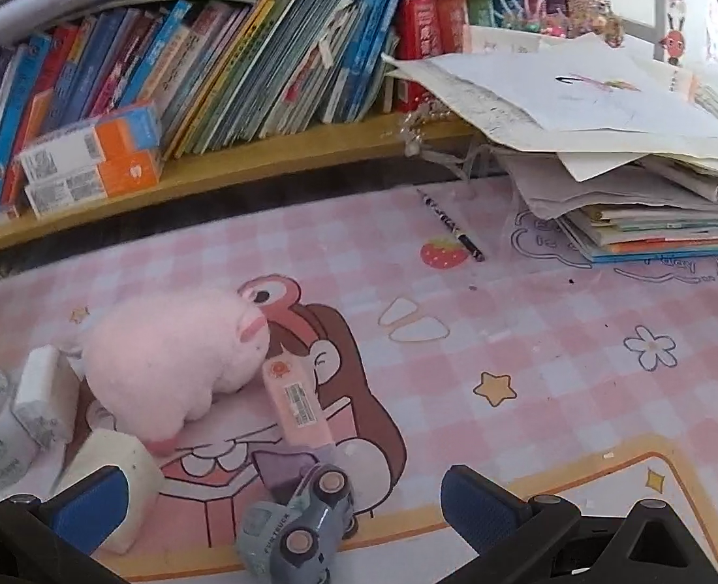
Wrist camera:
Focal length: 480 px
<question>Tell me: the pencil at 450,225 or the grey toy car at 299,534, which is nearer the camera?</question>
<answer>grey toy car</answer>
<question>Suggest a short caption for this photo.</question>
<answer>Plush toy and toy car on a pink checkered surface</answer>
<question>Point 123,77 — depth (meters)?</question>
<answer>0.438</answer>
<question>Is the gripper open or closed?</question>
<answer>The gripper is open.</answer>
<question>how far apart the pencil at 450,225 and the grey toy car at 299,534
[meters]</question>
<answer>0.308</answer>
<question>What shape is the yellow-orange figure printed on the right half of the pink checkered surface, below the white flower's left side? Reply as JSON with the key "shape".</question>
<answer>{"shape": "star"}</answer>
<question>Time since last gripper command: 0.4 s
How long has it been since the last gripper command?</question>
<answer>0.4 s</answer>
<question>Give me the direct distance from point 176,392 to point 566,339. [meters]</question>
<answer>0.250</answer>
